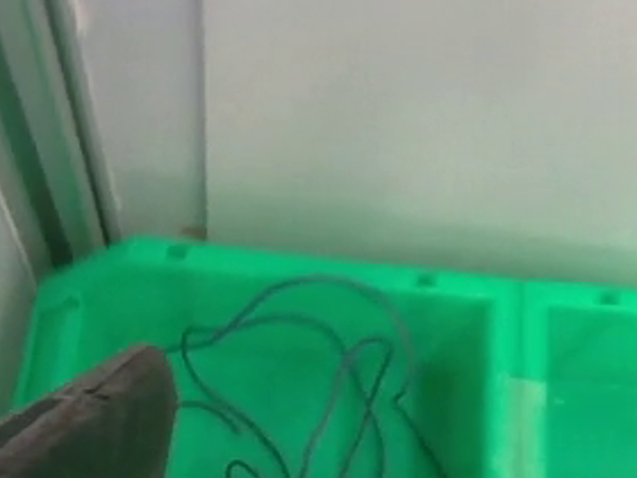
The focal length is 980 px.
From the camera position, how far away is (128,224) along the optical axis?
439 millimetres

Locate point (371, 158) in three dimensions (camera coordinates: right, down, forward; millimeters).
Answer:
(21, -30, 369)

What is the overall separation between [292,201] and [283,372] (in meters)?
0.072

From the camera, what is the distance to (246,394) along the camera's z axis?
417mm

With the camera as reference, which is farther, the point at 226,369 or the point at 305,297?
the point at 226,369

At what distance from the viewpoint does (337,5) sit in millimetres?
297

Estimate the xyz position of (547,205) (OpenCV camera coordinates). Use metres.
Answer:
(0.090, -0.013, 0.379)

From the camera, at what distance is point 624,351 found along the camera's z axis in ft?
1.303

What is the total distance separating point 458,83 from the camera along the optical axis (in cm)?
32.0

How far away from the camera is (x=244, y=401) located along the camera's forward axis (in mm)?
416

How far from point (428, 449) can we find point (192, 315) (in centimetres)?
11.4

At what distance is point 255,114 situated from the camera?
0.356m

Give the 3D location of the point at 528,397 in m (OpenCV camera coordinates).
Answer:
(0.076, 0.057, 0.347)

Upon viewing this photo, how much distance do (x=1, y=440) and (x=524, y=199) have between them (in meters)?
0.291

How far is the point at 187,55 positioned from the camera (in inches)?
13.14

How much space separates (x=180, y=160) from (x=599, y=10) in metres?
0.179

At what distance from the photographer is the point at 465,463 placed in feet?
1.224

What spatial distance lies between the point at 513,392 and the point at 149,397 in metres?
0.232

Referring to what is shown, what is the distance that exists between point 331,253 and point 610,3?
0.196 m
